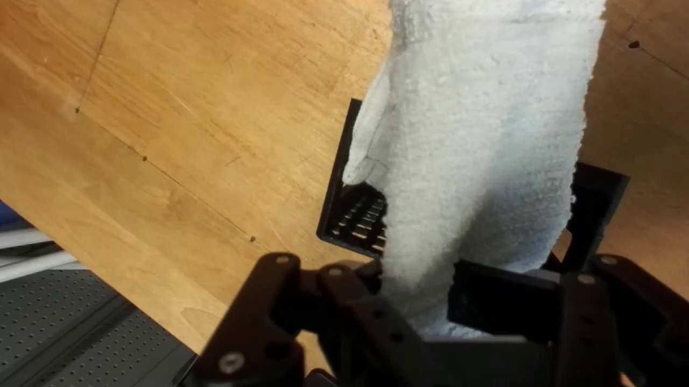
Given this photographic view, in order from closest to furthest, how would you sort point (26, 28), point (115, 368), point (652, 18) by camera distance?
point (652, 18) < point (26, 28) < point (115, 368)

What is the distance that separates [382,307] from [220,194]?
310 millimetres

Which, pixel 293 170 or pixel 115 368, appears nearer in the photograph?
pixel 293 170

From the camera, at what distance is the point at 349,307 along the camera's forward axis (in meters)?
0.099

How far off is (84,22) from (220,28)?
14.3 cm

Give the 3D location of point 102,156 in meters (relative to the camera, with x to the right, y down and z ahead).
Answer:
(-0.247, -0.040, 0.402)

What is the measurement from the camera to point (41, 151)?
0.418 m

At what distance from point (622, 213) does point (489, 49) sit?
256 mm

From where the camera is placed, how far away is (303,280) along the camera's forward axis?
11.9cm

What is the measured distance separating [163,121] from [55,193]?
16.0 centimetres

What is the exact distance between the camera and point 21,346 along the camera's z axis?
0.841 meters

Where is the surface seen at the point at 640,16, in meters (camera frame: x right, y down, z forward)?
(0.202, -0.123, 0.272)

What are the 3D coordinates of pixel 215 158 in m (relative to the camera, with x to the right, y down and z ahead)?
(-0.123, -0.035, 0.373)

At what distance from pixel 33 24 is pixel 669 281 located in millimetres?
608

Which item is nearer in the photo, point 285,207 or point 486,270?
point 486,270

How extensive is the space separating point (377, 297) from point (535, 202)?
0.069 metres

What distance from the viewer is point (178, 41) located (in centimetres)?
35.8

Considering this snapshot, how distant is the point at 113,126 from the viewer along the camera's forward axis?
392 millimetres

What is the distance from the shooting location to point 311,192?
1.171ft

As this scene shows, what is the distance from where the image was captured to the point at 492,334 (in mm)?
106

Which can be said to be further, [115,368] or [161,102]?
[115,368]

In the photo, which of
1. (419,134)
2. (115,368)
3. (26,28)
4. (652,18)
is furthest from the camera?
(115,368)

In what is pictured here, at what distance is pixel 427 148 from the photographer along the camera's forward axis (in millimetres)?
121
